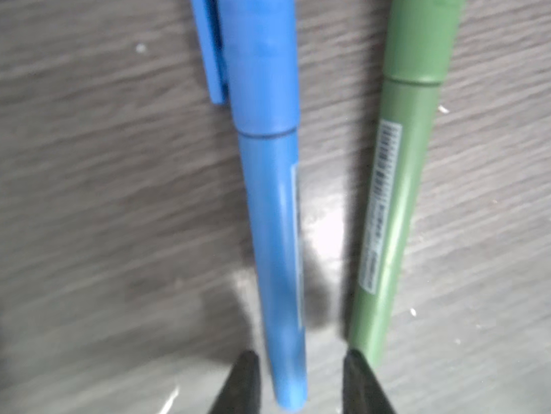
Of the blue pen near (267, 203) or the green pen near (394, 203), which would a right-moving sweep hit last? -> the green pen
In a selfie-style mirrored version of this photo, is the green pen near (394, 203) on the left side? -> yes
